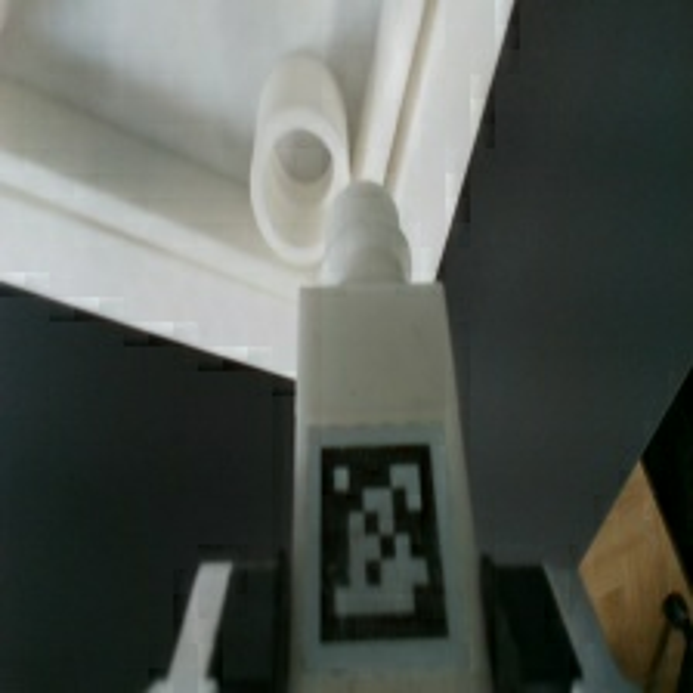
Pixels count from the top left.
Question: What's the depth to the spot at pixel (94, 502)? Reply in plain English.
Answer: Seen from the camera, the spot at pixel (94, 502) lies at a depth of 9.6 in.

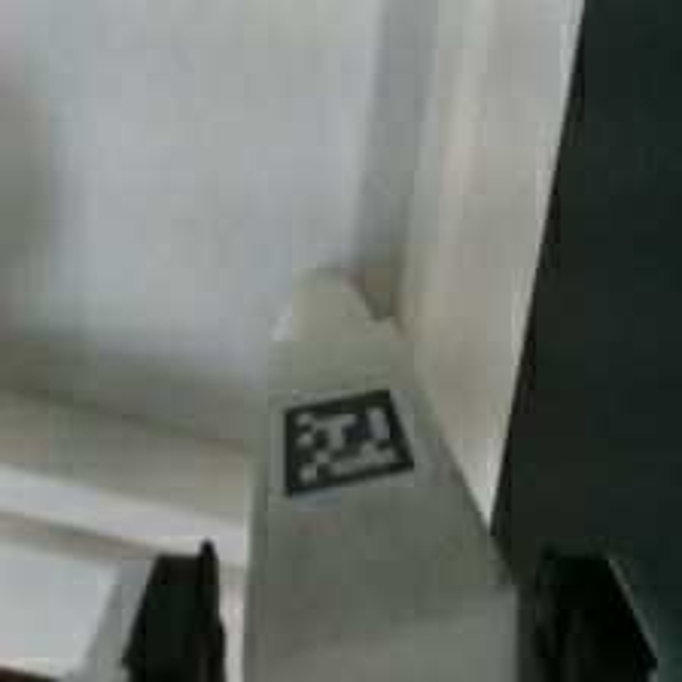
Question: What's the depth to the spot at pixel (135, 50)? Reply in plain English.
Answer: Seen from the camera, the spot at pixel (135, 50) lies at a depth of 5.1 in.

